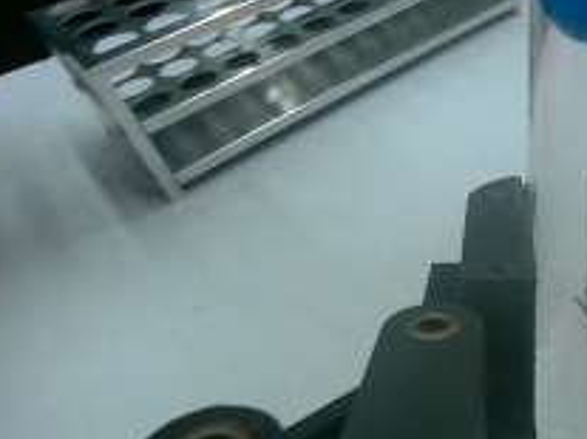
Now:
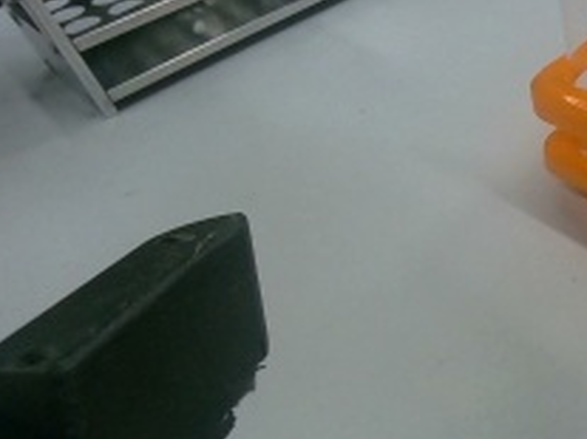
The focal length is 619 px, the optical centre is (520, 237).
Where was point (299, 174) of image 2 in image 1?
[396, 293]
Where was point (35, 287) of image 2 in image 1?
[101, 432]
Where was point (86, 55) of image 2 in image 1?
[155, 136]
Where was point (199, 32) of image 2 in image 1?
[274, 102]
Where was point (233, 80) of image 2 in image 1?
[310, 159]
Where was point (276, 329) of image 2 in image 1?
out of view
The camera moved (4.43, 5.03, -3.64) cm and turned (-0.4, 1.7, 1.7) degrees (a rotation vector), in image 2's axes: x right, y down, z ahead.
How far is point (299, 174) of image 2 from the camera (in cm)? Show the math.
Same point in image 1: (396, 293)
Lens distortion: small
With the camera's turn undone = (396, 293) rotated by (0.4, -1.7, -1.7) degrees = (379, 293)
Disparity in y = 293 − 174 = 119 px
Pixels from centre = 293 − 237 = 56 px
Depth = (focal length × move down − pixels from centre × move ahead) / disparity = (619 × 5.03 − 56 × (-3.64)) / 119 = (3113.57 − (-203.84)) / 119 = 3317.41 / 119 = 27.9 cm
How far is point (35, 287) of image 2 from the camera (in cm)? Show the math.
Same point in image 1: (101, 432)
Lens distortion: too large to triangulate
Depth by eye ≈ 24.4 cm
